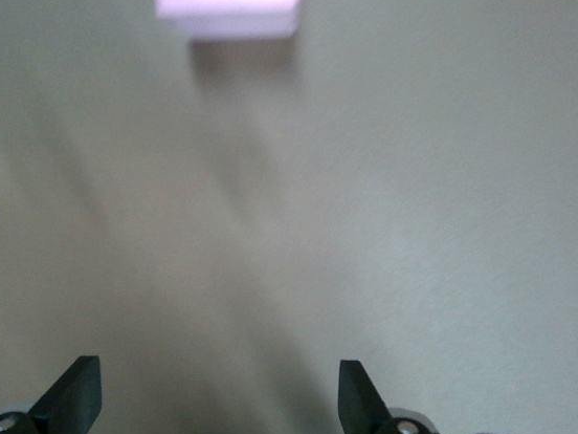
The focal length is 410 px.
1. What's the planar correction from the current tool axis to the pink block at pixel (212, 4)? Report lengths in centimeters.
left 0.5 cm, up 15.7 cm
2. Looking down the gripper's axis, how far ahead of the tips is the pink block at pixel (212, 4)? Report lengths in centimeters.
2.6 cm
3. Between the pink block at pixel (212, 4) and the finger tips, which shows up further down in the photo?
the finger tips
